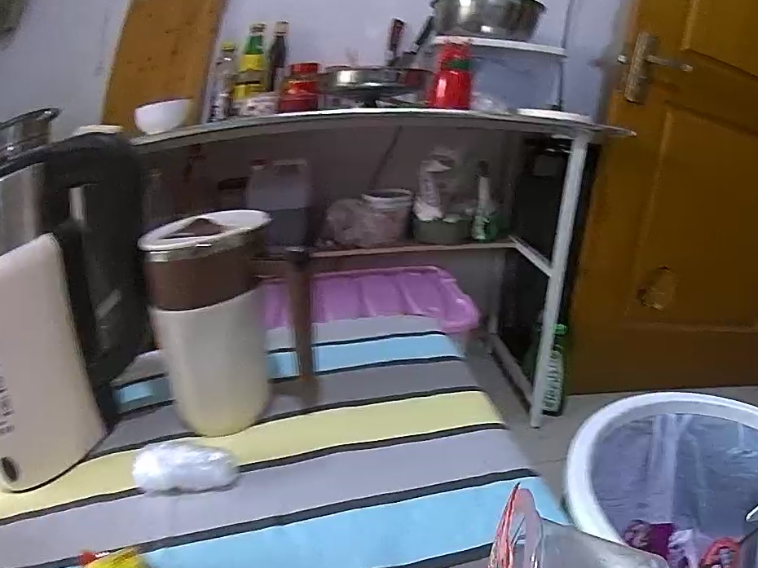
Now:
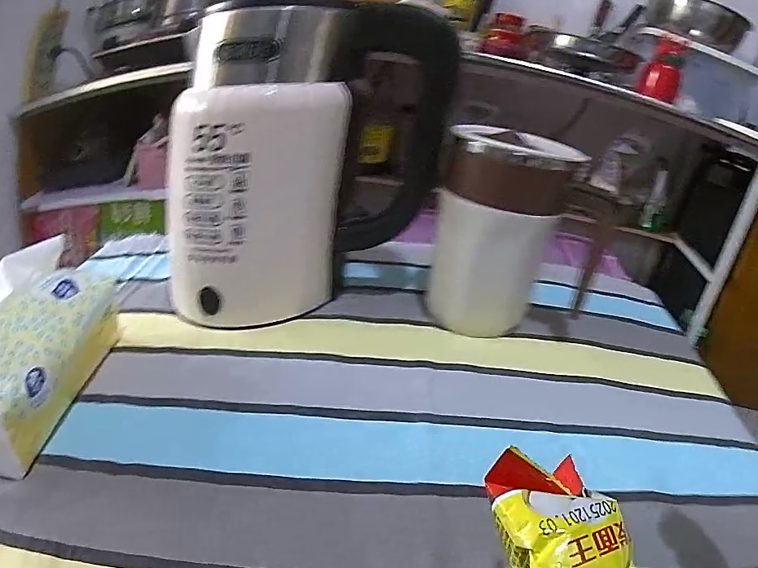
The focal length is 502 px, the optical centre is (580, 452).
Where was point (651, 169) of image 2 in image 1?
[474, 179]
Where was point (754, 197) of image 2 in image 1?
[573, 179]
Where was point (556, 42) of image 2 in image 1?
[340, 81]
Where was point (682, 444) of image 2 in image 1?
[426, 498]
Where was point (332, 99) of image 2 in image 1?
[42, 254]
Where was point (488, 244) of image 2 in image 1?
[192, 346]
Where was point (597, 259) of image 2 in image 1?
[303, 321]
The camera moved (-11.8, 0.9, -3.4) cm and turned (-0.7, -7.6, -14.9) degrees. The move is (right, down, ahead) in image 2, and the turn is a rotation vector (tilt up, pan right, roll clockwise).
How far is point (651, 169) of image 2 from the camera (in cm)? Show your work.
Match in image 1: (474, 179)
Lens distortion: too large to triangulate
Estimated depth ~ 111.0 cm
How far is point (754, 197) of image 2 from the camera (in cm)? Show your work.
Match in image 1: (573, 179)
Lens distortion: too large to triangulate
Estimated depth ~ 90.9 cm
